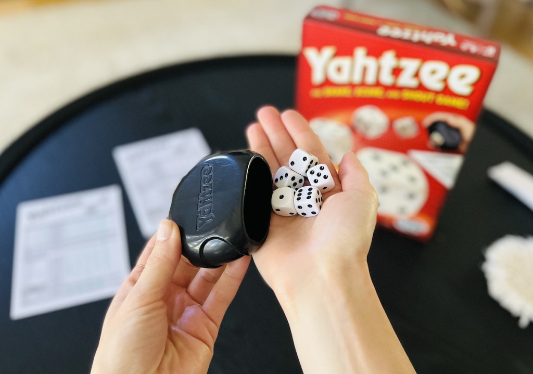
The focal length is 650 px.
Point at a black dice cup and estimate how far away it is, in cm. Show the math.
Location: (223, 207)
Edge pixels: (197, 266), (249, 151)
Apparent size = sqrt((249 - 197)^2 + (266 - 151)^2) = 126 px
Actual size ≈ 10.3 cm
Distance = focal length * actual size / apparent size = 650 * 10.3 / 126 = 53.1 cm
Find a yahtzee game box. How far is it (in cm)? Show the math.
Location: (395, 105)
Edge pixels: (334, 8), (444, 200)
Apparent size = sqrt((444 - 334)^2 + (200 - 8)^2) = 221 px
Actual size ≈ 21.1 cm
Distance = focal length * actual size / apparent size = 650 * 21.1 / 221 = 62.1 cm
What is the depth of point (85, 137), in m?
0.797
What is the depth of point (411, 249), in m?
0.676
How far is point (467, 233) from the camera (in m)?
0.688
